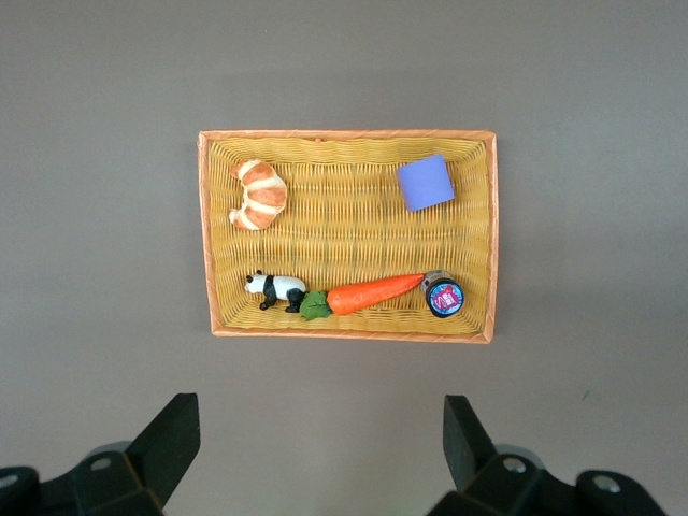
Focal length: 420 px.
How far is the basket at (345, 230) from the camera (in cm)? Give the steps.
Physical size ≈ 39.5 cm
Edge pixels: (203, 236), (497, 236)
Size in the image = 497 − 203 = 294 px
Depth = focal length × physical size ÷ size in the image = 420 × 39.5 ÷ 294 = 56.4 cm
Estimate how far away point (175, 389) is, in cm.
67.2
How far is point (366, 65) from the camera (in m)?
0.590
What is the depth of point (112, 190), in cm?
63.4
